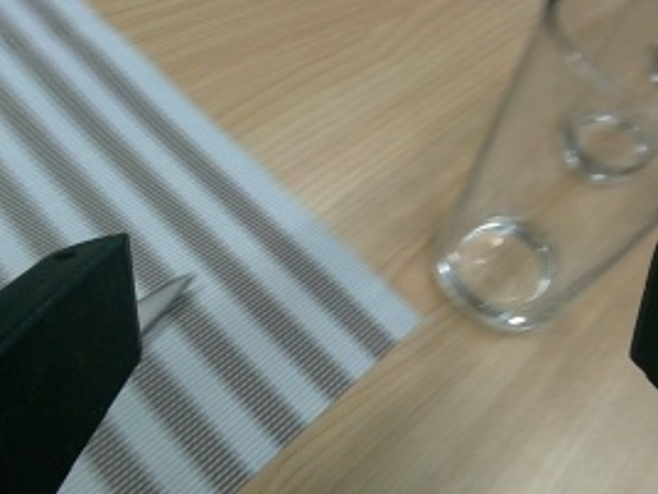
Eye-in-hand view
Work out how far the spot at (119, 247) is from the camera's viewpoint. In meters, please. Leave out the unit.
0.087
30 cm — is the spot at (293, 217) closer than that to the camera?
Yes.
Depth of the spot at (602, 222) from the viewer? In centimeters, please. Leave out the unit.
14.6
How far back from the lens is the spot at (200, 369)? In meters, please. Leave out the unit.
0.183
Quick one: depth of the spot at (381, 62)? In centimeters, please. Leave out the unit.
29.1
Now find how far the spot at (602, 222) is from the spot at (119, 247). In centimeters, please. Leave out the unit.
12.5
